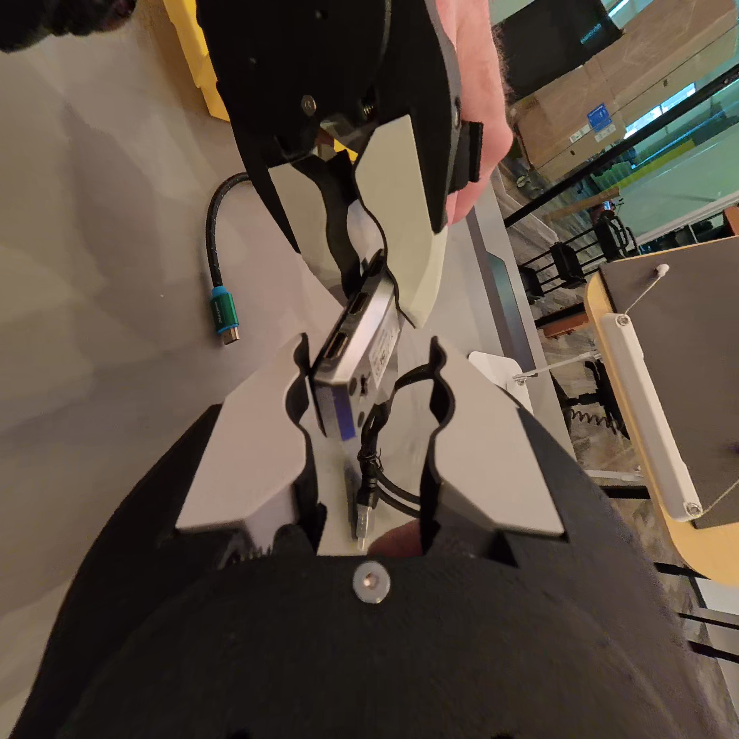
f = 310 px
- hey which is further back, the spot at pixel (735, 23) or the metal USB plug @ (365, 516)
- That would be the spot at pixel (735, 23).
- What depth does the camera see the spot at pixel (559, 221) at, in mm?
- It's about 4094 mm away.
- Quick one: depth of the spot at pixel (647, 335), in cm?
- Approximately 33.6 cm.
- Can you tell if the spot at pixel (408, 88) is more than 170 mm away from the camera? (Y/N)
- N
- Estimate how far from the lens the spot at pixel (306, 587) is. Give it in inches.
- Estimated at 1.9 in.
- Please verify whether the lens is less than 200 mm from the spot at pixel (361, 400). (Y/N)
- Y
